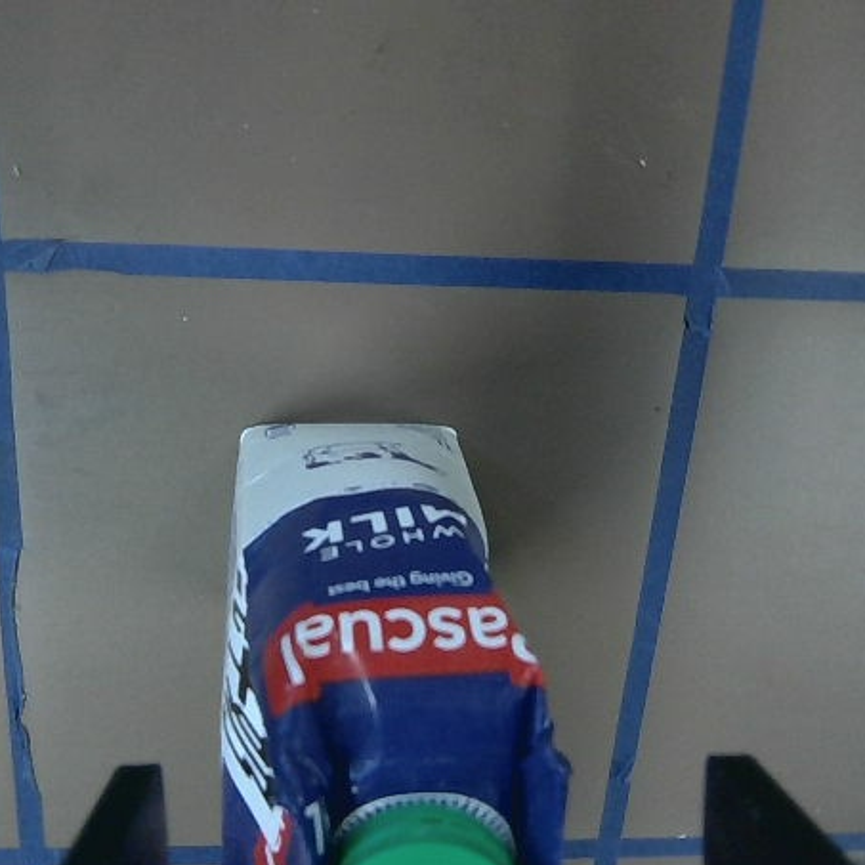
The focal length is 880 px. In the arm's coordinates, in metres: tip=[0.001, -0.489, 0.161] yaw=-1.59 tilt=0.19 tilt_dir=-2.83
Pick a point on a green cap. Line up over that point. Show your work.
Green cap: pixel (417, 860)
Where the gripper would land: (430, 784)
Offset right in the image ≈ -0.005 m
Offset up in the image ≈ 0.005 m (measured in the arm's xy plane; from this camera angle, the point appears below the landing spot)
Image right, in the arm's axes = (cos(yaw), sin(yaw)) = (cos(-1.59), sin(-1.59)) = (-0.019, -1.000)
Image up, in the arm's axes = (-sin(yaw), cos(yaw)) = (1.000, -0.019)
Move = offset right × image right + offset up × image up = -0.005 × (-0.019, -1.000) + 0.005 × (1.000, -0.019) = (0.005, 0.005) m
Target = tip + move = (0.001, -0.489) + (0.005, 0.005) = (0.006, -0.484) m
Length of the move = √(0.005² + 0.005²) = 0.007 m
Lined up before moving (within 0.02 m)? 0.007 < 0.02, so yes
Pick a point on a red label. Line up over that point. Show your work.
Red label: pixel (421, 634)
Where the gripper would land: (430, 784)
Offset right in the image ≈ -0.002 m
Offset up in the image ≈ 0.029 m
Image right, in the arm's axes = (cos(yaw), sin(yaw)) = (cos(-1.59), sin(-1.59)) = (-0.019, -1.000)
Image up, in the arm's axes = (-sin(yaw), cos(yaw)) = (1.000, -0.019)
Move = offset right × image right + offset up × image up = -0.002 × (-0.019, -1.000) + 0.029 × (1.000, -0.019) = (0.029, 0.001) m
Target = tip + move = (0.001, -0.489) + (0.029, 0.001) = (0.030, -0.488) m
Length of the move = √(0.029² + 0.001²) = 0.029 m
Lined up before moving (within 0.02 m)? 0.029 ≥ 0.02, so no
